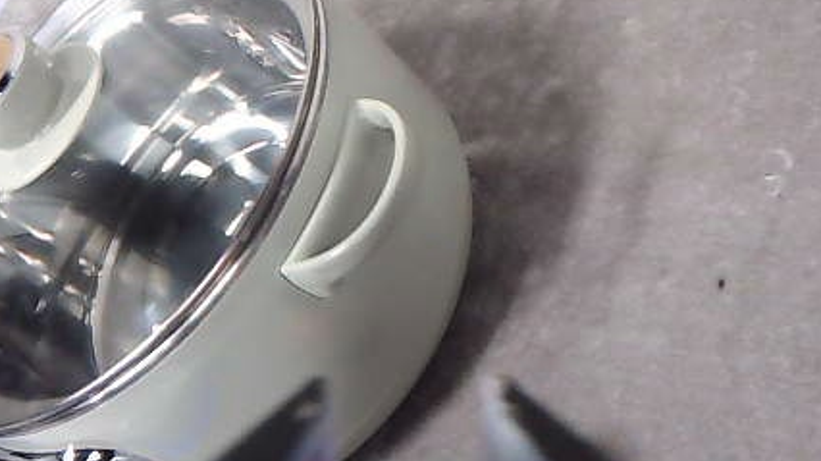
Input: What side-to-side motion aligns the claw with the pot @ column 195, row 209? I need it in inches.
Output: 4.6 inches left
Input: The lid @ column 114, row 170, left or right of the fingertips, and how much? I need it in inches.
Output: 6.3 inches left
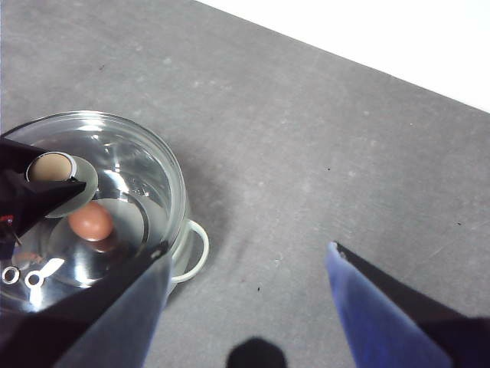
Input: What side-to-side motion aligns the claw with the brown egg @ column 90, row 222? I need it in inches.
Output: 7.4 inches left
